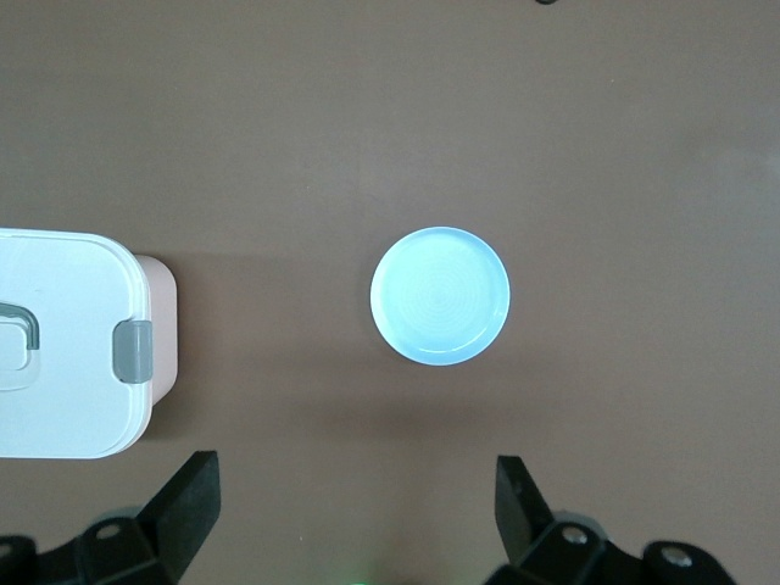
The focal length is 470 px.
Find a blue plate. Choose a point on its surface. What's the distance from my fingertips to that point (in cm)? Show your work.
Where the fingertips would meet: at (361, 466), depth ≈ 16.4 cm
Blue plate: at (440, 287), depth ≈ 63.9 cm
Forward = object depth - fingertip depth = 63.9 - 16.4 = 47.5 cm
Right of the fingertips ≈ 7.5 cm
Down from the fingertips ≈ -7.0 cm
Total distance = √(forward² + right² + down²) = √(47.5² + 7.5² + (-7.0)²) = 48.6 cm
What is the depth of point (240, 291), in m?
0.639
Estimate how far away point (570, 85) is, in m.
0.620
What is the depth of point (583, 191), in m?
0.634
